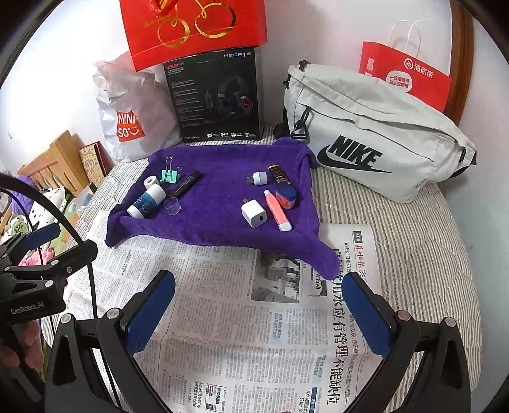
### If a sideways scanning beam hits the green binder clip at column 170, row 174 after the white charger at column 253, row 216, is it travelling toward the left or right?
left

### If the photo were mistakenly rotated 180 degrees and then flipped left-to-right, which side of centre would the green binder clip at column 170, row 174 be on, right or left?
left

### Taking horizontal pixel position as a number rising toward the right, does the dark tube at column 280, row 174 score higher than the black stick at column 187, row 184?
yes

